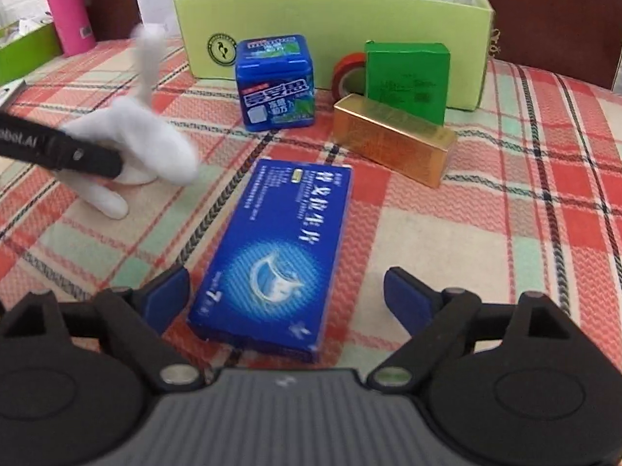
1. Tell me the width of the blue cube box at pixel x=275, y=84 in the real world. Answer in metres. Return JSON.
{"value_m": 0.053}
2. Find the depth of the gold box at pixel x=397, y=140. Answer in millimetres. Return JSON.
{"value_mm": 214}
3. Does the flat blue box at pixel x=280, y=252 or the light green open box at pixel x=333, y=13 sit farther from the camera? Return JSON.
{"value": "light green open box"}
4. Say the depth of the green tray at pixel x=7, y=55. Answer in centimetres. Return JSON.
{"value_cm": 44.5}
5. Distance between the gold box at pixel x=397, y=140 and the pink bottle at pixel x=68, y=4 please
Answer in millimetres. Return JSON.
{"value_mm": 581}
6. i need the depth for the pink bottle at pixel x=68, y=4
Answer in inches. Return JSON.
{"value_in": 18.9}
